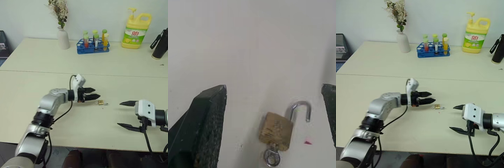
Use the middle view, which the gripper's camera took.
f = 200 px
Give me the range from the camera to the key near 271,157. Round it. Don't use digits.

Fifteen centimetres.

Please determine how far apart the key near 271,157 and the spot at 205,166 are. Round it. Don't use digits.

Nine centimetres.

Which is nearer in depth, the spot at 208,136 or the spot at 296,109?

The spot at 208,136.

